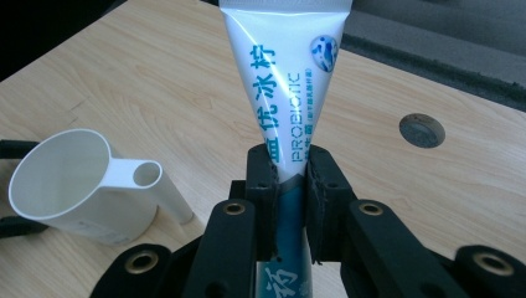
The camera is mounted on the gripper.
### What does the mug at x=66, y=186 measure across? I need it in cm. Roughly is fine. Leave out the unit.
7

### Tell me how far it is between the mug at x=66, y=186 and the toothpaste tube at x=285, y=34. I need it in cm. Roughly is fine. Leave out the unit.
25

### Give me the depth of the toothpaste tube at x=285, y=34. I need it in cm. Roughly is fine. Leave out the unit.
8

